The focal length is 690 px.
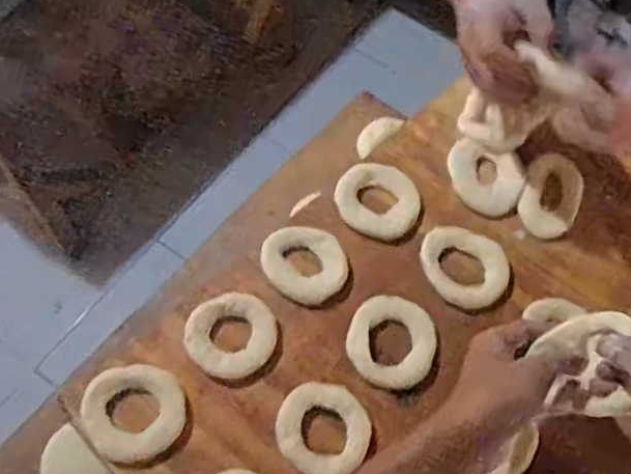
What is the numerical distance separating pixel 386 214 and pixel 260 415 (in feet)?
0.722

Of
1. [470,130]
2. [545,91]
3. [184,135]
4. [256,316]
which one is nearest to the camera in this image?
[545,91]

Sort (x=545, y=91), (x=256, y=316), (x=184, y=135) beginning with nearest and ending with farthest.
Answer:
(x=545, y=91) → (x=256, y=316) → (x=184, y=135)

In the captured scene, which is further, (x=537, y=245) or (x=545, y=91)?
(x=537, y=245)

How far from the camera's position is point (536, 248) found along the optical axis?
25.45 inches

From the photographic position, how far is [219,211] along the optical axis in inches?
69.70

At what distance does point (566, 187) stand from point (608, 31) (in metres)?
0.164

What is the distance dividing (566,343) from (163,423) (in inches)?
12.56

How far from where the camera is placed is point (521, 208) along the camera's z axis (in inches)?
25.92

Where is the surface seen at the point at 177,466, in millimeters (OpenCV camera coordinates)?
(-111, 186, 568)

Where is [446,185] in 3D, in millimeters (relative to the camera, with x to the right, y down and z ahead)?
(128, -51, 668)

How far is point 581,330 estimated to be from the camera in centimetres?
48.9

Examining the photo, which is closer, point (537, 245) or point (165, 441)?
point (165, 441)

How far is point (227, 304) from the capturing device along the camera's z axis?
1.978ft

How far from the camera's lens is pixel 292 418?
0.562 m

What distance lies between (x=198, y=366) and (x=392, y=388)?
0.165 metres

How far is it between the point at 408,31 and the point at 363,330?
1371 millimetres

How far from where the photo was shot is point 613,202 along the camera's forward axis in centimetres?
66.0

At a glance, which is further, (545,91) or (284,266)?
(284,266)

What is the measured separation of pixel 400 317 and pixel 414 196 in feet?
0.410

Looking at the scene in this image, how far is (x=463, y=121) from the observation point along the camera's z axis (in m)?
0.697

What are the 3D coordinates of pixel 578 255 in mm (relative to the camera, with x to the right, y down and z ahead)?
(253, 18, 645)

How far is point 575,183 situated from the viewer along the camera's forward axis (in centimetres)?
66.4
